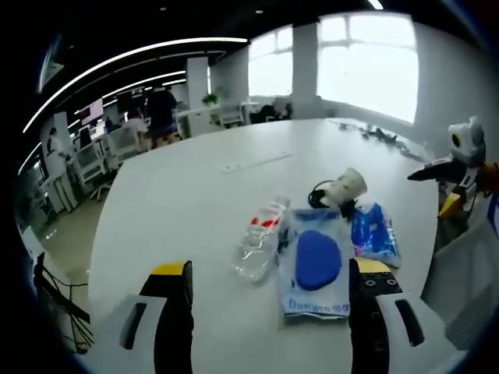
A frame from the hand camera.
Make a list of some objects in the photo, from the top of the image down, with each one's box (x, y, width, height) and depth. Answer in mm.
- green potted plant: [202, 93, 17, 14]; 3030 mm
- white office chair: [219, 102, 25, 26]; 3014 mm
- white cylindrical container: [324, 168, 43, 38]; 318 mm
- black cable: [308, 180, 26, 29]; 387 mm
- clear plastic bottle: [235, 196, 55, 85]; 244 mm
- blue and white packet: [352, 203, 49, 65]; 268 mm
- blue and white packet: [278, 209, 76, 110]; 178 mm

